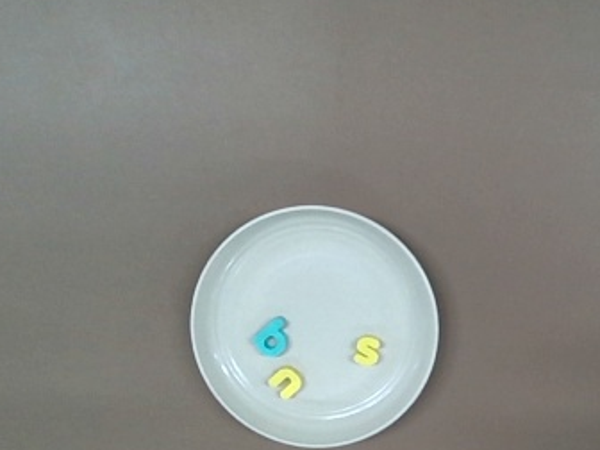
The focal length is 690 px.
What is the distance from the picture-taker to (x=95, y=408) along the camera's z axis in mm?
614

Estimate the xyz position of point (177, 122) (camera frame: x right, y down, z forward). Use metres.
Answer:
(-0.095, -0.080, 0.580)

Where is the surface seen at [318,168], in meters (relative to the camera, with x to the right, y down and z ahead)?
(0.017, -0.044, 0.565)

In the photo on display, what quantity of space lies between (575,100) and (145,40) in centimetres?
34.1

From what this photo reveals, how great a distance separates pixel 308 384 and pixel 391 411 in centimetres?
7.5

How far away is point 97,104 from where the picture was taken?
590mm

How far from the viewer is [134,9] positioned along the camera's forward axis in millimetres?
579

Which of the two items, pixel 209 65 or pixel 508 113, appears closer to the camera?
pixel 508 113

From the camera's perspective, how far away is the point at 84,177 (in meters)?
0.596

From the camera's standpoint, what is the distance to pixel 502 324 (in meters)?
0.551

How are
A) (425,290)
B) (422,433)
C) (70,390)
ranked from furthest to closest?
(70,390)
(422,433)
(425,290)

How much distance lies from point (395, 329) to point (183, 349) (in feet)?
0.593

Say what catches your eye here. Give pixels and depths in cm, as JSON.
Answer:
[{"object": "beige plate", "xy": [345, 258], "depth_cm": 56.2}]

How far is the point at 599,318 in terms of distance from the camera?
1.764 ft

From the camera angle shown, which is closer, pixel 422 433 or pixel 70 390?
pixel 422 433

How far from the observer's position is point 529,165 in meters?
0.538

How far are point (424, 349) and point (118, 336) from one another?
258 mm

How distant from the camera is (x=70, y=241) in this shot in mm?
603
